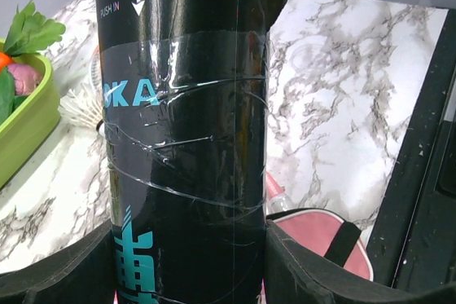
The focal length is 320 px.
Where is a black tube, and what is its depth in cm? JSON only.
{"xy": [184, 50], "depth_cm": 9.2}
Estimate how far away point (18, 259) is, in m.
0.392
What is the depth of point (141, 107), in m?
0.098
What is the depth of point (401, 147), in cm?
39.5
